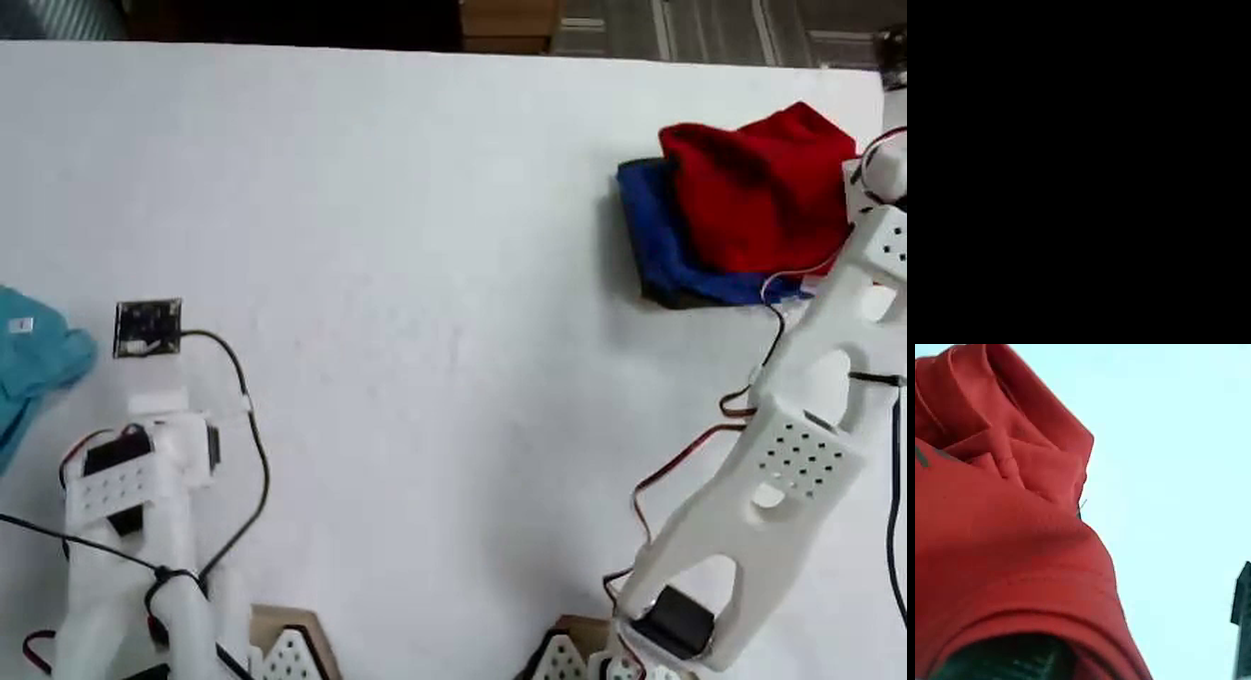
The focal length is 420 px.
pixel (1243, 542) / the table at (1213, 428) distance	8.8 centimeters
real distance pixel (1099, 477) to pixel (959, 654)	18.8 centimeters
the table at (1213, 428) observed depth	30.5 centimeters
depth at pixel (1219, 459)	30.1 centimeters
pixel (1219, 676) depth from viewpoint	26.1 centimeters
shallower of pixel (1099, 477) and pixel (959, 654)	Pixel (959, 654)
